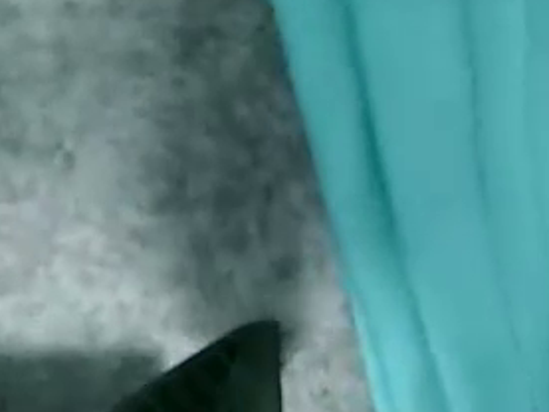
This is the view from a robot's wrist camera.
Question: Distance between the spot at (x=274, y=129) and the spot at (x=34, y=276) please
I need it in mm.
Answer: 38mm.

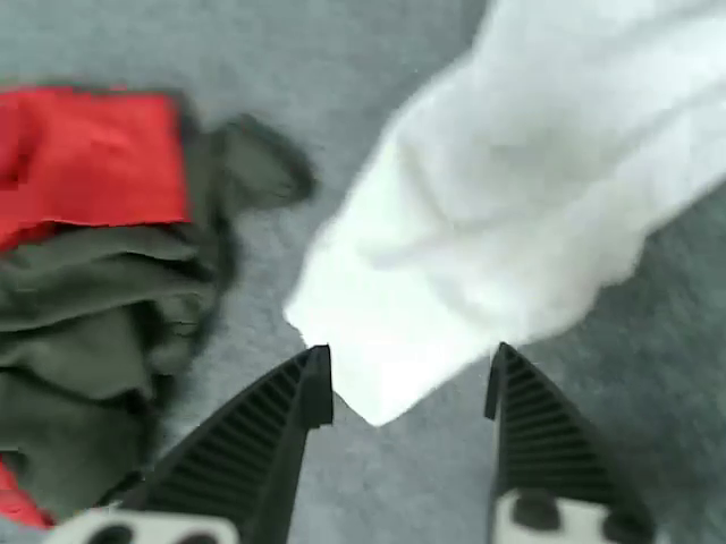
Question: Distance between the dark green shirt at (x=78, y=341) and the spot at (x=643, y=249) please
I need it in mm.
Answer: 270mm.

